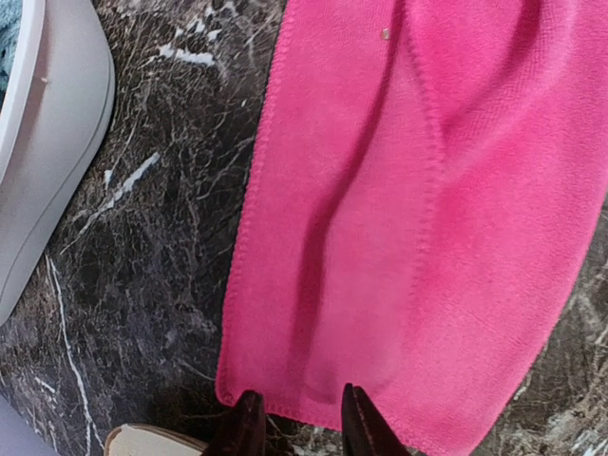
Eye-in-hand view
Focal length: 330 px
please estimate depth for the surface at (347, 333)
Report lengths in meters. 0.131 meters
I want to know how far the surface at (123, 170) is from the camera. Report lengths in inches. 6.4 inches
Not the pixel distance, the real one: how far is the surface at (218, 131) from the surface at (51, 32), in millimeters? 90 millimeters
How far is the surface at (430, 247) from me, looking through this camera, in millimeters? 118 millimeters
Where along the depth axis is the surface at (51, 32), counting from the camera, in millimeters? 88 millimeters
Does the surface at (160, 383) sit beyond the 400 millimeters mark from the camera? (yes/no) no
